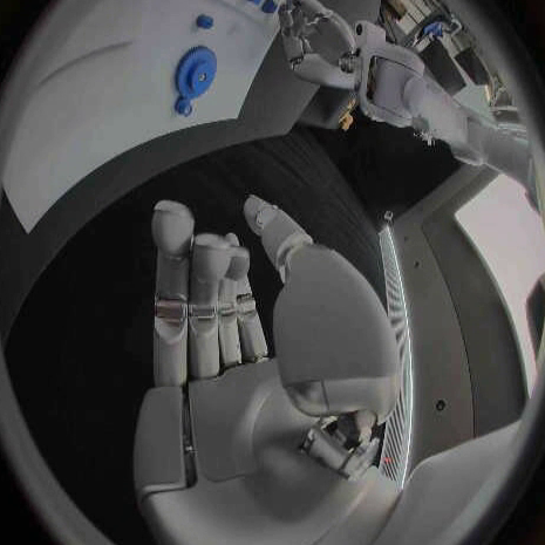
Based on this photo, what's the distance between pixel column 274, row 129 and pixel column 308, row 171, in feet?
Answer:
My estimate is 3.6 feet.
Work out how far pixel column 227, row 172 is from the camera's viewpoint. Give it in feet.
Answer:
About 2.8 feet.
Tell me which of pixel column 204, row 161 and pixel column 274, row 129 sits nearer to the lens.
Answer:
Pixel column 274, row 129 is closer to the camera.
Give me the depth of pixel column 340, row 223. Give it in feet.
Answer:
About 5.1 feet from the camera.
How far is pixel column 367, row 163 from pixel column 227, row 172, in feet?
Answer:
That's roughly 7.7 feet.
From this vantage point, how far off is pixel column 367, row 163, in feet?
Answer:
6.8 feet, roughly.
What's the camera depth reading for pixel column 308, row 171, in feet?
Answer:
4.8 feet or so.
